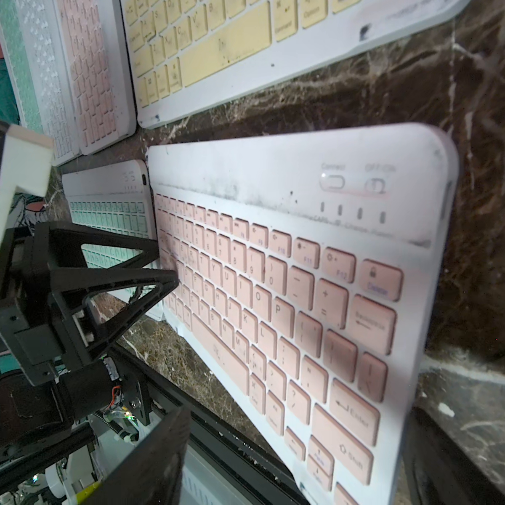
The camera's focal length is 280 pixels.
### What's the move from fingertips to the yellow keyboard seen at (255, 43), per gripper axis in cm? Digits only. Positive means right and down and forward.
[-2.1, -11.6, 11.9]

